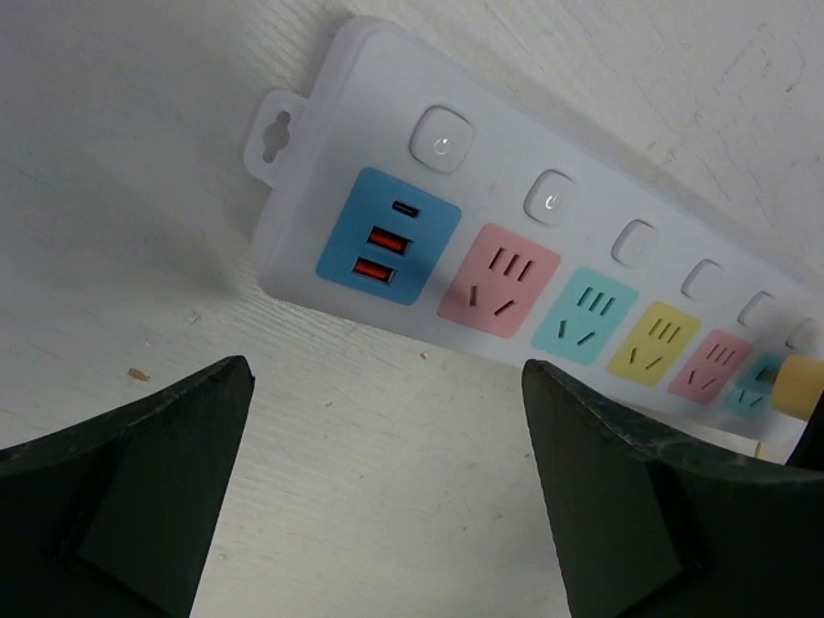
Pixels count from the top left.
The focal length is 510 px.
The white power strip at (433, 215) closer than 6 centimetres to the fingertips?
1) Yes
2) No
1

